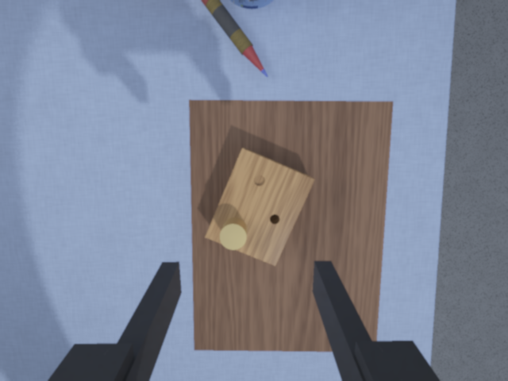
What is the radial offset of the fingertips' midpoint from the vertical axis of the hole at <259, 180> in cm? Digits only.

3.6

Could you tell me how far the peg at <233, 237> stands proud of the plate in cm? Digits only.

2.8

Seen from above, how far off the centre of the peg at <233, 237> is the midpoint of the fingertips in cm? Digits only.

2.6

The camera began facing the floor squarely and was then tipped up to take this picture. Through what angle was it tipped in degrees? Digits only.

8

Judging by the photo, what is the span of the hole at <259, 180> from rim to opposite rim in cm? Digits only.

1.2

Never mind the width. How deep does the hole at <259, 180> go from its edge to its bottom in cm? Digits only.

0.4

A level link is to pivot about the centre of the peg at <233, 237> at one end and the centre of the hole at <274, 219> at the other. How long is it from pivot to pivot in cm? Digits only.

4.5

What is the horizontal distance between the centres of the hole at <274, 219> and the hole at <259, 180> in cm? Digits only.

4.5

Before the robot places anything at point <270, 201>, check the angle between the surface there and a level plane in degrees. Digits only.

0

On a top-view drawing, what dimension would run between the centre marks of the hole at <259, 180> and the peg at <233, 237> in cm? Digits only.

6.0

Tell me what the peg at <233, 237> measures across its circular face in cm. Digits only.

2.7

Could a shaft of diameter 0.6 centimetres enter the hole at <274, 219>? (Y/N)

Y.

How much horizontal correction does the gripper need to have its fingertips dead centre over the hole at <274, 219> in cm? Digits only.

2.6

